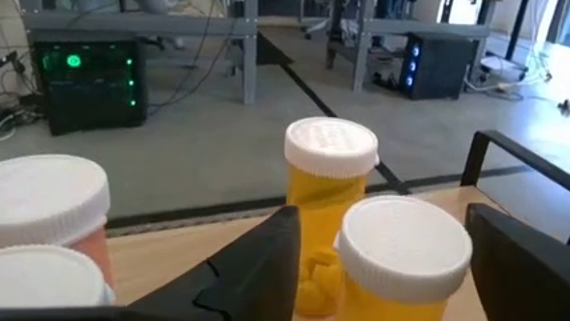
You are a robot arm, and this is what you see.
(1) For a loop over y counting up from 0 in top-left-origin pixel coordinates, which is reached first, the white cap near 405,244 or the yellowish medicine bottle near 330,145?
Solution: the yellowish medicine bottle
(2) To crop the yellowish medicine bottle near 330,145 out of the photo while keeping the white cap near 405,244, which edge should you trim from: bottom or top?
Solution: top
